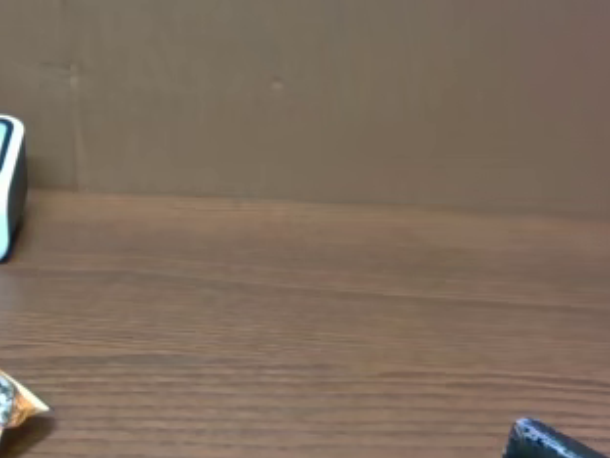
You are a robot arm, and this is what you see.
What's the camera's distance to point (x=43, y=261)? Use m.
Looks like 0.49 m.
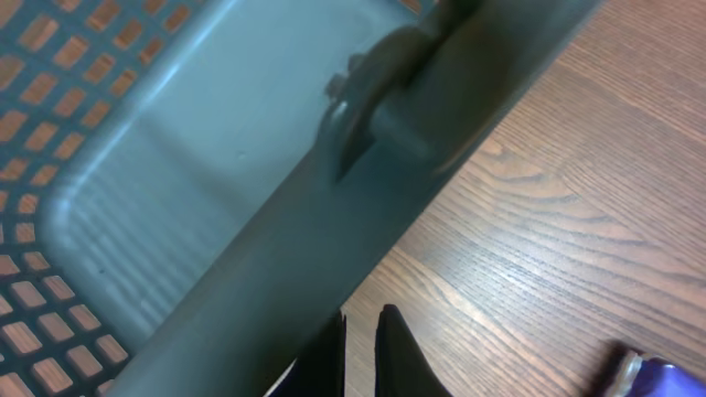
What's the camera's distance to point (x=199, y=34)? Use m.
Looks like 0.32 m.
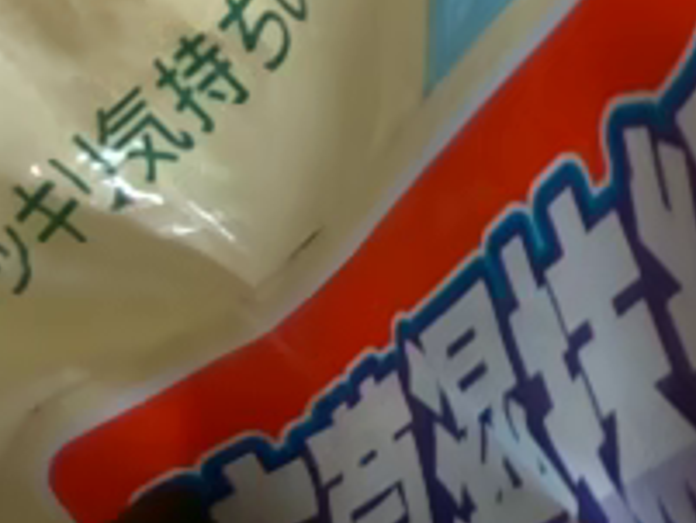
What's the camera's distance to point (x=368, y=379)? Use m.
Looks like 0.08 m.
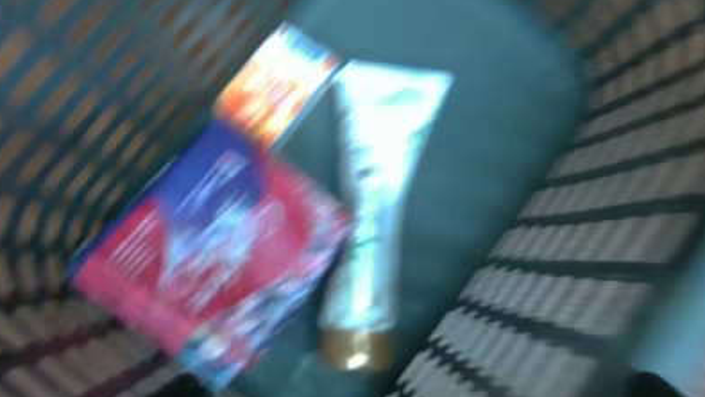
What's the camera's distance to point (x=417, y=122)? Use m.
Looks like 0.44 m.
